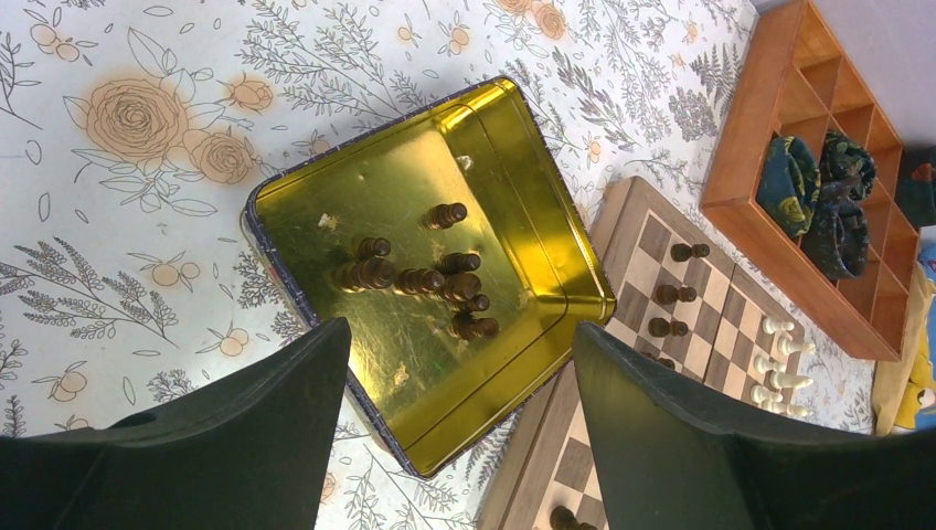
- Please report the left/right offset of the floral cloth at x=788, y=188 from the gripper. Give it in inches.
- 10.8 inches right
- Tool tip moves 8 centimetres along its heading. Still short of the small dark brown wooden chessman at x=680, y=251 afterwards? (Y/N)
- Y
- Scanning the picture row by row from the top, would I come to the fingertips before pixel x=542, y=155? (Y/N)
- N
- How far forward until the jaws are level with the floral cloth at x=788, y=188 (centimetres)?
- 23.1 centimetres
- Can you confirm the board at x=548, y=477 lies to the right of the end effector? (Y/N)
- Y
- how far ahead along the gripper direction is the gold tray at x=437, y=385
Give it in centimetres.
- 5.4 centimetres
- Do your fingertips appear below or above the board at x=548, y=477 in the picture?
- above
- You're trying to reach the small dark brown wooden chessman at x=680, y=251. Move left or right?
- right
